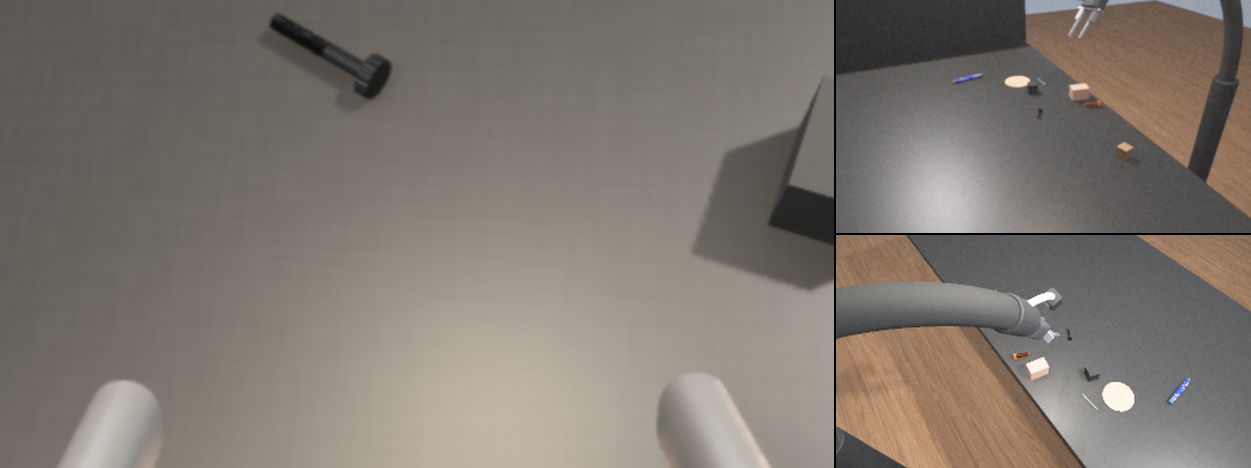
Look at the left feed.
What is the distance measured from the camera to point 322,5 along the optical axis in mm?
372

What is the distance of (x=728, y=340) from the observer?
12.49 inches

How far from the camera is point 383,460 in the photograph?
32.0 cm

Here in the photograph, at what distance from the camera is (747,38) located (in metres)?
0.347

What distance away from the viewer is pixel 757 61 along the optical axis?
34.3cm

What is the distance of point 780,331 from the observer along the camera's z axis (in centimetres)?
31.6

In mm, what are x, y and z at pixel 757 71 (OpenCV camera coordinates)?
(107, -51, 343)

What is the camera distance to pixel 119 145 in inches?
14.40

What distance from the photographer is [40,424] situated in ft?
1.108

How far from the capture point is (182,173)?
359 mm
